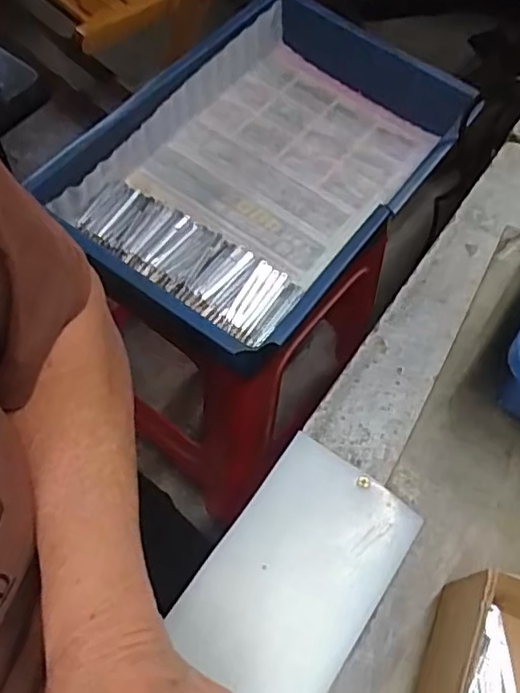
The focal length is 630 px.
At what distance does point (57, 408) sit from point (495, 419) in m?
0.277

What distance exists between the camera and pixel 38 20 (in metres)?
1.168

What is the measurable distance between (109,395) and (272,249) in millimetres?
358

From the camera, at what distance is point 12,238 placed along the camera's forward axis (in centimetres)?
26.1

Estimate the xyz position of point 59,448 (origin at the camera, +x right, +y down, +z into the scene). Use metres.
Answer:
(-0.096, 0.049, 0.299)

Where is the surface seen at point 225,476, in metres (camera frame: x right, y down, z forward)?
(-0.047, 0.180, 0.862)

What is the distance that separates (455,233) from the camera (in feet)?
1.557

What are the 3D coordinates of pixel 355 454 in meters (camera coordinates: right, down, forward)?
(0.060, 0.068, 0.395)

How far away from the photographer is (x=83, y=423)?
0.308 m

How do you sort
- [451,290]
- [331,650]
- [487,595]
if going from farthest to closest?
1. [451,290]
2. [331,650]
3. [487,595]

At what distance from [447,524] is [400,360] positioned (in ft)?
0.364

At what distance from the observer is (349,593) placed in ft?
1.148

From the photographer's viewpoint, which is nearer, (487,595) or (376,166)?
(487,595)

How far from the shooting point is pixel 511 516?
38.6 cm

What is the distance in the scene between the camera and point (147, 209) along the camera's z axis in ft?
2.057

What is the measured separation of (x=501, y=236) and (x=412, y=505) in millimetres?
219

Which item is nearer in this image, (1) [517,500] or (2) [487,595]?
(2) [487,595]

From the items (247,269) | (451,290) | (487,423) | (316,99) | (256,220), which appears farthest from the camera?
(316,99)

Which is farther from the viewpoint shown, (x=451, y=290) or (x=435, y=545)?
(x=451, y=290)

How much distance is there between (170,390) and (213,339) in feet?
1.759

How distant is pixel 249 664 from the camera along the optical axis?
0.328m

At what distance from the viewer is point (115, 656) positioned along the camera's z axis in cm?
25.2

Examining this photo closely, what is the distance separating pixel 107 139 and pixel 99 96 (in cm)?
63.1
